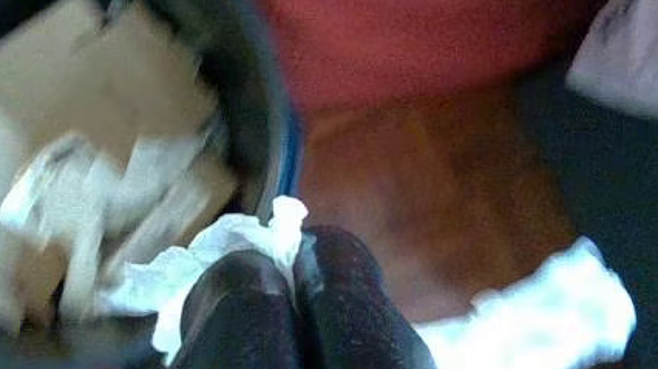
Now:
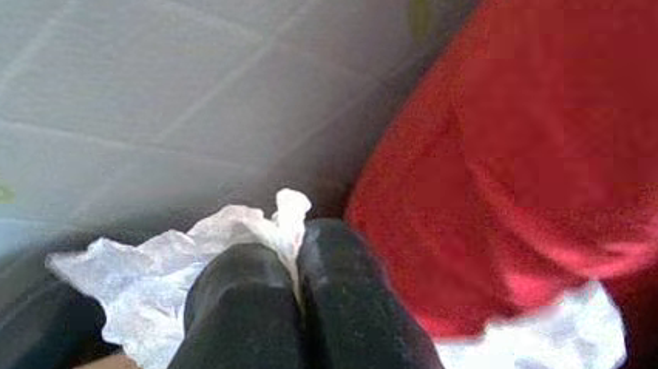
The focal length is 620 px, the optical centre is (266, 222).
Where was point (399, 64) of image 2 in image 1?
out of view
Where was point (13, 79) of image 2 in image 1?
out of view
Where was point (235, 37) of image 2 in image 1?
out of view
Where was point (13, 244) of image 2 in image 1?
out of view
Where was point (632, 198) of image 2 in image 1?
out of view
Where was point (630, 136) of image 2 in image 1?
out of view
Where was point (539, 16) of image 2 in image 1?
out of view
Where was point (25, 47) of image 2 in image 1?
out of view
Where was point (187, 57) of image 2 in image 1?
out of view
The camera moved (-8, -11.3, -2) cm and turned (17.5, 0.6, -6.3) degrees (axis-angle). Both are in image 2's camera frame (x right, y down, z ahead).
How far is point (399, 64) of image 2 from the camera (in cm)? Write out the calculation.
In image 1: out of view, so can't triangulate
Depth ≈ 38.0 cm
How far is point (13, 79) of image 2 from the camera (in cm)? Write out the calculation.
In image 1: out of view, so can't triangulate
Depth ≈ 28.1 cm
